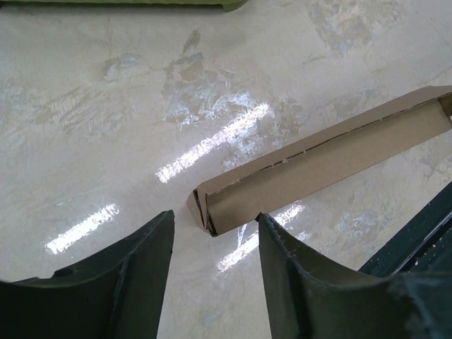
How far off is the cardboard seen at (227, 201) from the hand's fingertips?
It measures 4.5 centimeters.
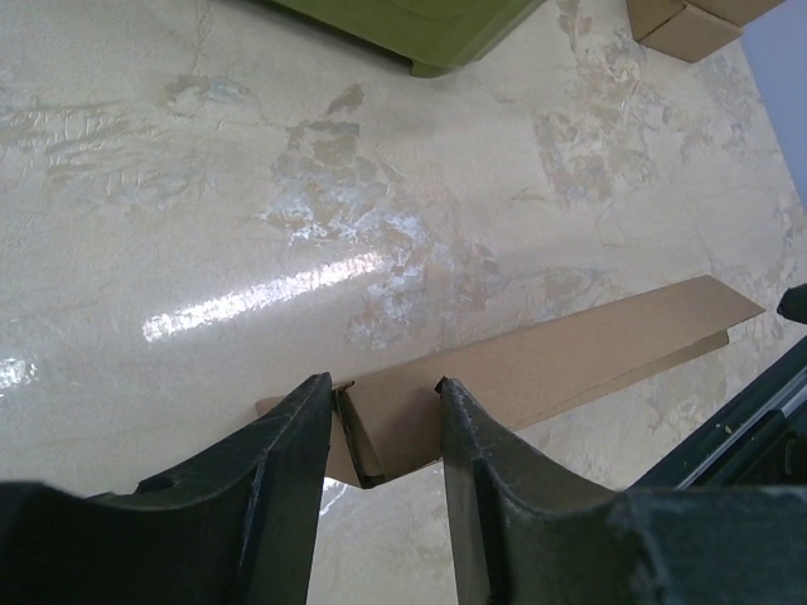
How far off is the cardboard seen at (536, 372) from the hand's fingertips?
It measures 6.1 centimeters.
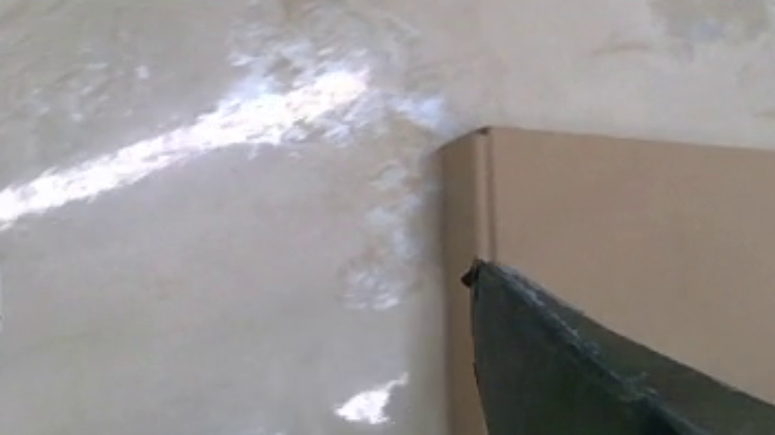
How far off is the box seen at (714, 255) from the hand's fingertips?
It measures 28.4 centimeters.
